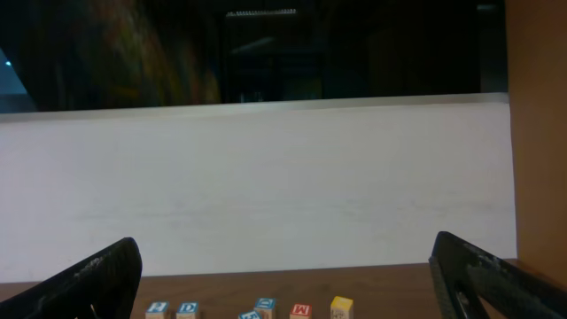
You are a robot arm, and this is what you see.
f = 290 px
How far to go forward till I'm level with the block at pixel <343, 304> in inches? Just the number.
Answer:
10.2
From the wrist camera view, is the block at pixel <343, 304> on the gripper's left side? Reply YES or NO.
Answer:
NO.
